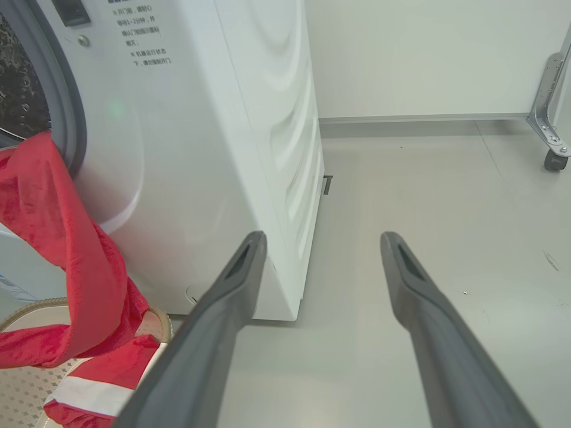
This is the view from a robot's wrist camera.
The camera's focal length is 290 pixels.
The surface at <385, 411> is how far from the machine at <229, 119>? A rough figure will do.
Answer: That's roughly 0.41m.
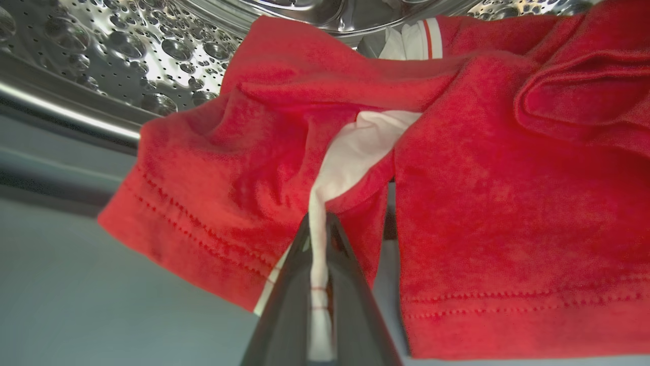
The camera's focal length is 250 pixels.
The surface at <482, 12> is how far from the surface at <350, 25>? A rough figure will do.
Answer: That's roughly 0.16m.
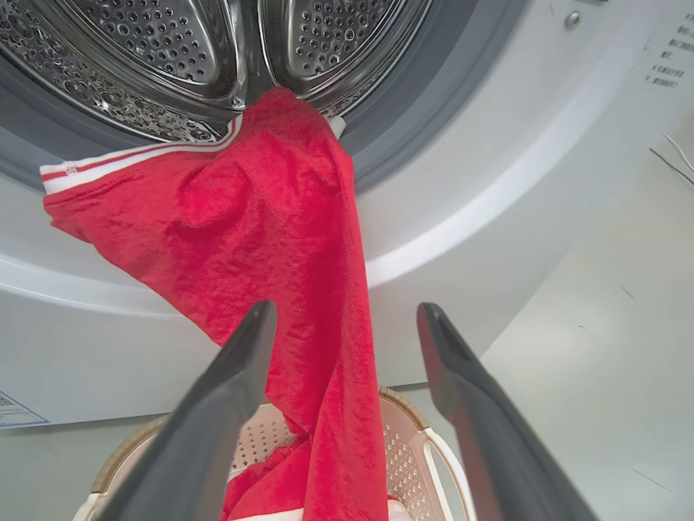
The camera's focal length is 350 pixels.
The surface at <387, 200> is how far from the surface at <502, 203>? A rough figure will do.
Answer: That's roughly 0.08m.
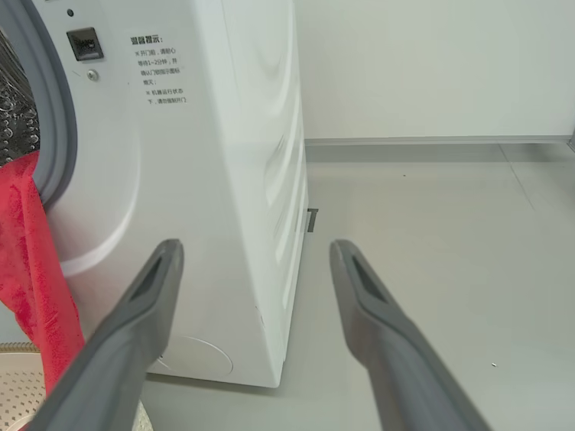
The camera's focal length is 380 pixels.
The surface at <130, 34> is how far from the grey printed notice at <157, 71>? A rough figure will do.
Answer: That's roughly 0.03m.
